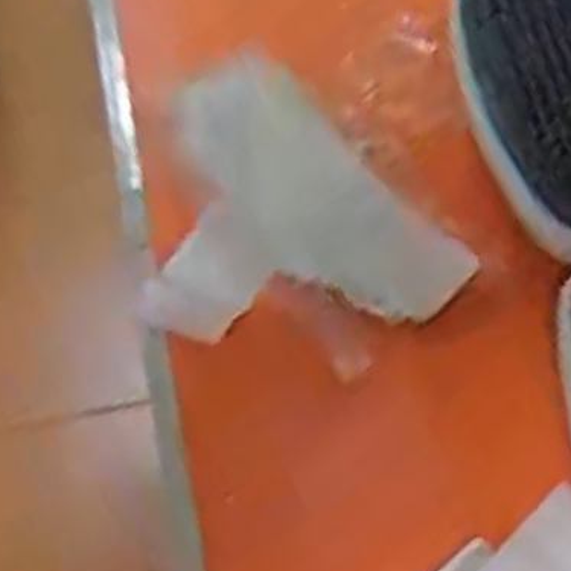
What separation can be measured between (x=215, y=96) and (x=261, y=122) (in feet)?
0.139

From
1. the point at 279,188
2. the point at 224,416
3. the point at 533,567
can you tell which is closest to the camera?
the point at 533,567

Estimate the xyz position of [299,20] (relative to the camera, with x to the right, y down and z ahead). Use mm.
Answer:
(9, -173, 801)

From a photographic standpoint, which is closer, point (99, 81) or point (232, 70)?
point (99, 81)

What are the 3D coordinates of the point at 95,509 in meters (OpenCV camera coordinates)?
(-0.105, 0.124, 0.675)

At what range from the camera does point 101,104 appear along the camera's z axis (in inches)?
28.17

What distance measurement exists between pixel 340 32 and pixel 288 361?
0.228 meters

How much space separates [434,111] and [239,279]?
190mm

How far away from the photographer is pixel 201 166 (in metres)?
0.825

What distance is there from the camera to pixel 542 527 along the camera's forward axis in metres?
0.657

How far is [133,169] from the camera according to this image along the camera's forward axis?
795 mm

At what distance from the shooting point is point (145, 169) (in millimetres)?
807

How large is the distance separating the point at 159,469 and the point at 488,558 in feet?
0.611

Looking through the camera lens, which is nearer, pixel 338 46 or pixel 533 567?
pixel 533 567

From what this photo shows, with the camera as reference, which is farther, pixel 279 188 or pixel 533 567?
pixel 279 188

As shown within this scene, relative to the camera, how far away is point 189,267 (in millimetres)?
860

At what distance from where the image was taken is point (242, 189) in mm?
845

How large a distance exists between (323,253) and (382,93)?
12.2 centimetres

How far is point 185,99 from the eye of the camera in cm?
78.7

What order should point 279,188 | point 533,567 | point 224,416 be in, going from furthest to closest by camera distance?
point 279,188, point 224,416, point 533,567

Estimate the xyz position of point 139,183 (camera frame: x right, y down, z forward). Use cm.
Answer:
(-9.6, -6.7, 80.8)

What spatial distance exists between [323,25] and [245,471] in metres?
0.299

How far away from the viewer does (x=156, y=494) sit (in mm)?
665
